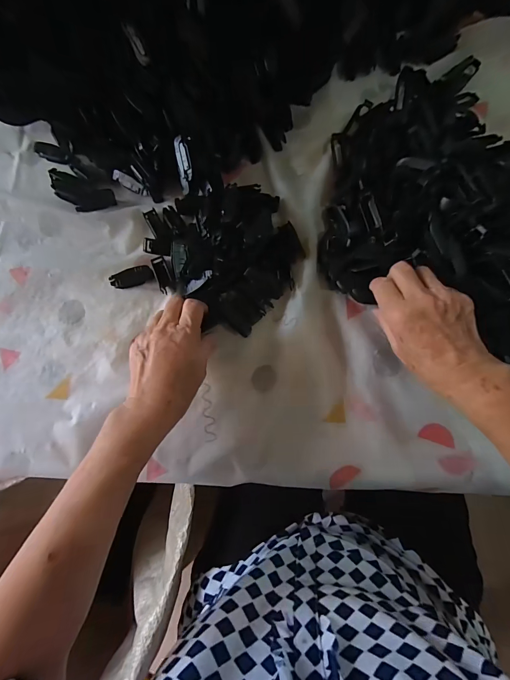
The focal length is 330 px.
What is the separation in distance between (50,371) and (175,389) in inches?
7.13

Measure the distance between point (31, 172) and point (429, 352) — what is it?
521mm

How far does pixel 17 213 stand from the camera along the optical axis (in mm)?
408

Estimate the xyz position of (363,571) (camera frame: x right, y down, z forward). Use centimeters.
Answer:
(11.6, 24.7, 34.8)

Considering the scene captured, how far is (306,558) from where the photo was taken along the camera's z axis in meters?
0.358

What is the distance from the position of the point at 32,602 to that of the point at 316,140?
0.551 meters

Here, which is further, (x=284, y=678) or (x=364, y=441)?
(x=364, y=441)

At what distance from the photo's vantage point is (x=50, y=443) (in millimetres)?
358

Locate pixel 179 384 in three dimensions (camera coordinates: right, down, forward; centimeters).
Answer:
(-7.0, 4.2, 30.3)

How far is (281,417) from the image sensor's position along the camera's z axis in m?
0.360

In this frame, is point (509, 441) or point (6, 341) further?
point (6, 341)

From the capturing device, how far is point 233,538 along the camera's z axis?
41.1 cm

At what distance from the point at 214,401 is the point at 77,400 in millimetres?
153

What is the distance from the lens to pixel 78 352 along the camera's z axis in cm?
37.8

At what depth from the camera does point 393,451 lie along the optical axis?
34.7 cm

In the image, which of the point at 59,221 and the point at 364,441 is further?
the point at 59,221

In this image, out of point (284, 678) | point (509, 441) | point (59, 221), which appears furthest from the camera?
point (59, 221)

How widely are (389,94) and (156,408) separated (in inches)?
19.65

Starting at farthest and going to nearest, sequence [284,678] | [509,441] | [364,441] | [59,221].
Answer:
[59,221] > [364,441] > [509,441] > [284,678]

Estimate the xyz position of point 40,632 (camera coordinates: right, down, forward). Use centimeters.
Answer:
(-15.5, 21.2, 23.6)

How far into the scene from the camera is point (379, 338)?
37.2 cm

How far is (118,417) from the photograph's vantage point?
0.965 feet

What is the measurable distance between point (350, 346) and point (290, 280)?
0.103m
